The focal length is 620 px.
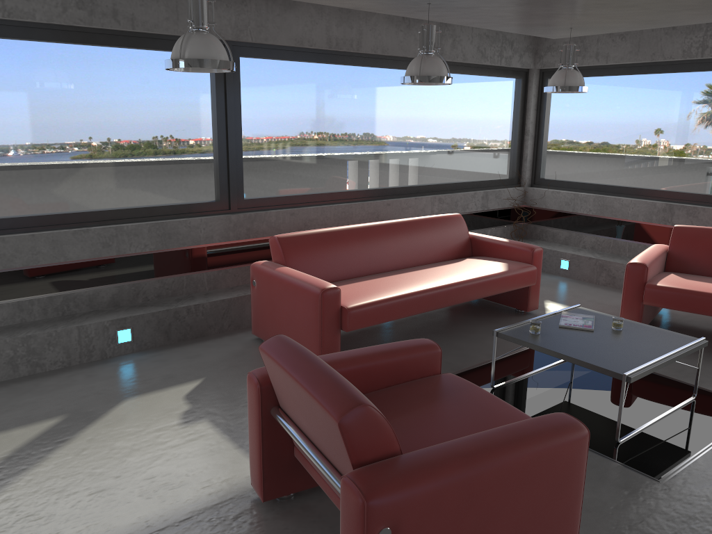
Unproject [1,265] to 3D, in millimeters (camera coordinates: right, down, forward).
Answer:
(-2574, -13, 4472)

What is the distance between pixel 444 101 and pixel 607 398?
4.12 m

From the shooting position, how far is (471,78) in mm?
7324

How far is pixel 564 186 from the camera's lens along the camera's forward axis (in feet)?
25.7

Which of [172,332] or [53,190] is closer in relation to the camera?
[53,190]

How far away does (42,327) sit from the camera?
178 inches

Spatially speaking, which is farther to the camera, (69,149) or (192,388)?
(69,149)

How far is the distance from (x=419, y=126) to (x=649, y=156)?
2629 millimetres

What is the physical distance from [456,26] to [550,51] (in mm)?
1489

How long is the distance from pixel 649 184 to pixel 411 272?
11.2 feet

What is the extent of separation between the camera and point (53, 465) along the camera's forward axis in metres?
3.30

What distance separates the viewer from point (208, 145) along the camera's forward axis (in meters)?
5.44

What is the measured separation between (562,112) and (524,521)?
6472 millimetres

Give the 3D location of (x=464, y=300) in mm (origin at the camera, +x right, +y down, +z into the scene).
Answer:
(903, 276, 5148)

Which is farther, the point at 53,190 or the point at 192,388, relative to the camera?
the point at 53,190

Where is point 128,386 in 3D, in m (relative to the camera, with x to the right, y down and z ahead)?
(-1.57, 0.83, 4.27)

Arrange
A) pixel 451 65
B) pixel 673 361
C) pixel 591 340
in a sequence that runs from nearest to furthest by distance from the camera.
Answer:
pixel 673 361 < pixel 591 340 < pixel 451 65

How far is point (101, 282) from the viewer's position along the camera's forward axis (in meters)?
4.94

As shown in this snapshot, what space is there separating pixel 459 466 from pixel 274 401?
1.03 m

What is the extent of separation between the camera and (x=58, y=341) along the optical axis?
451 centimetres

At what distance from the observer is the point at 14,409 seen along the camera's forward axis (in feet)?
12.9

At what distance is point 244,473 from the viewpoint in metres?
3.24

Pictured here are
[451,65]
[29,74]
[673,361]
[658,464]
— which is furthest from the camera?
[451,65]
